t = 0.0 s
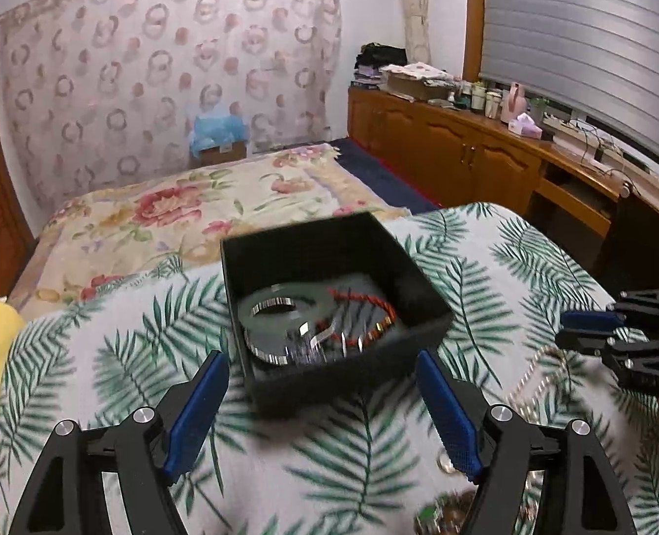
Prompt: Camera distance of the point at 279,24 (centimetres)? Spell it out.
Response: One hundred forty-seven centimetres.

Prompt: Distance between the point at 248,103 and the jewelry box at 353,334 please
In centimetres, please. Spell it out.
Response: One hundred ninety-eight centimetres.

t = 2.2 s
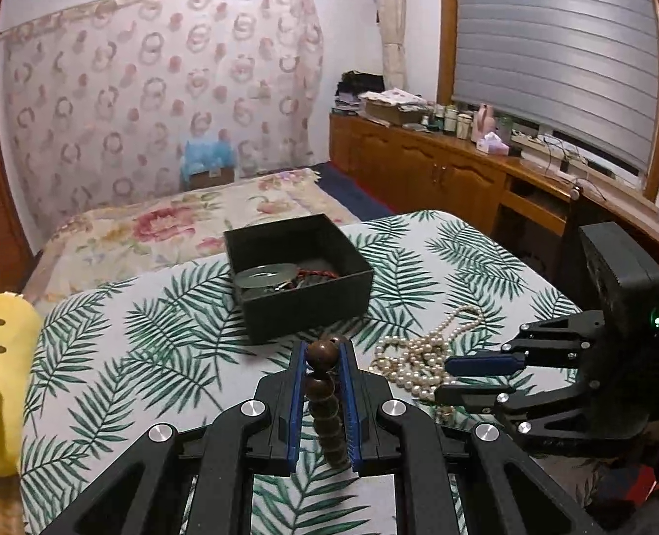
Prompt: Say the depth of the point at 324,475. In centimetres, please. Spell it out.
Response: Eighteen centimetres.

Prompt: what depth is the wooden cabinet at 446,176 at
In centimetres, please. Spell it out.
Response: One hundred forty-six centimetres.

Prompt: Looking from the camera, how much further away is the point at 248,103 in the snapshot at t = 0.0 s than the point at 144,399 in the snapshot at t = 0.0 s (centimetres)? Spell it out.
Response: One hundred fifty-seven centimetres.

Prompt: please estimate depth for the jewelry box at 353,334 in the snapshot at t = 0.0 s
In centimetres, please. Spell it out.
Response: Twenty-three centimetres.

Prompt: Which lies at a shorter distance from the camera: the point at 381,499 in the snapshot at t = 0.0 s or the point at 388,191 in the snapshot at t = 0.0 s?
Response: The point at 381,499 in the snapshot at t = 0.0 s.

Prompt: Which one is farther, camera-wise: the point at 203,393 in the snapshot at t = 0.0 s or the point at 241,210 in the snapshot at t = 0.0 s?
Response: The point at 241,210 in the snapshot at t = 0.0 s.

